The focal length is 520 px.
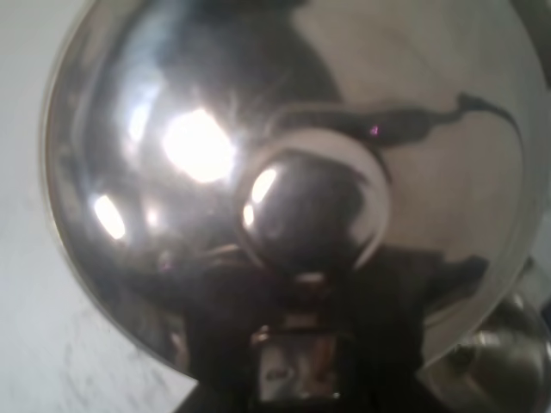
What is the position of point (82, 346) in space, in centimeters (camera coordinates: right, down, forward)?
(-9.3, 6.6, 25.2)

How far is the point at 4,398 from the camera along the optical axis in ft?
0.82

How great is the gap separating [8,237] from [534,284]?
250mm

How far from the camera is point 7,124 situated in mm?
254

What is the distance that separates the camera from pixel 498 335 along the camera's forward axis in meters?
0.24

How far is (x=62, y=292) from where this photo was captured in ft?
0.83

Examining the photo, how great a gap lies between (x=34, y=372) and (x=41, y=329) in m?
0.02

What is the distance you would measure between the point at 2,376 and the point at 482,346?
22.5 centimetres

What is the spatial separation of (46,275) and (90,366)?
0.158 feet

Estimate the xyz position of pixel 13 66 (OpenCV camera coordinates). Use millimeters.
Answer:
(-127, -68, 254)

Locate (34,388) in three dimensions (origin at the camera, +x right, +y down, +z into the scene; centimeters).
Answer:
(-11.5, 8.5, 25.1)

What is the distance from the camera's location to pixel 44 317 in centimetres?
25.3

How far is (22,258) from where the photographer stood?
0.830 ft

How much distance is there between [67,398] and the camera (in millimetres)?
250

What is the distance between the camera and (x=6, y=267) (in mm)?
252

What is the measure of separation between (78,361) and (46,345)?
0.02 m

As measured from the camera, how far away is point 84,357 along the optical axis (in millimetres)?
251
